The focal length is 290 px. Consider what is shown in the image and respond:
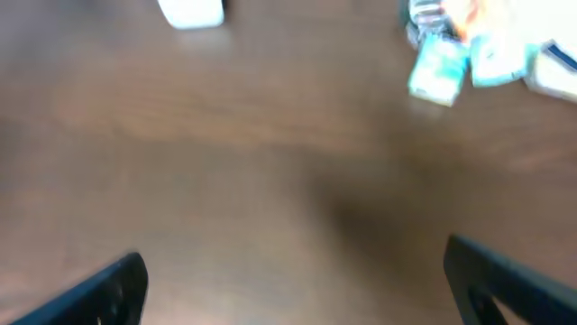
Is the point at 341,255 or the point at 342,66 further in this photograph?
the point at 342,66

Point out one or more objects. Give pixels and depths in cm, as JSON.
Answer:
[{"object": "teal packet", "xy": [439, 72], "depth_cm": 33.3}]

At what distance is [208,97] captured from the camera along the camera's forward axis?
37.3cm

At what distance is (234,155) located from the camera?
0.33 m

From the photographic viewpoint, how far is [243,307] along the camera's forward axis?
258 mm

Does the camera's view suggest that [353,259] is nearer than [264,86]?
Yes

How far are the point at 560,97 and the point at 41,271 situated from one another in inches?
23.24

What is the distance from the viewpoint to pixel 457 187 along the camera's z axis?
296 mm

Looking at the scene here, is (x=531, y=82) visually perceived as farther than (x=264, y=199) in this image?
Yes

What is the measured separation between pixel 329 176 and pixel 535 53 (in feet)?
0.87

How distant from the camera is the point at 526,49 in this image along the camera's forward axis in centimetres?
32.7

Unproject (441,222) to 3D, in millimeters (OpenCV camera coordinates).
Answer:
(150, 59, 281)

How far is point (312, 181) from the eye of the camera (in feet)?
1.02

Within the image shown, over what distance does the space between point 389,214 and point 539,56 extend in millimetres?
237

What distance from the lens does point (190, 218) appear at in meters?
0.30

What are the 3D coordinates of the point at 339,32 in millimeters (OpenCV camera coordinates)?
(76, -183, 412)

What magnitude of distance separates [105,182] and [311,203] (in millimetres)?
232

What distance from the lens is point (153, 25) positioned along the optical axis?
447 mm
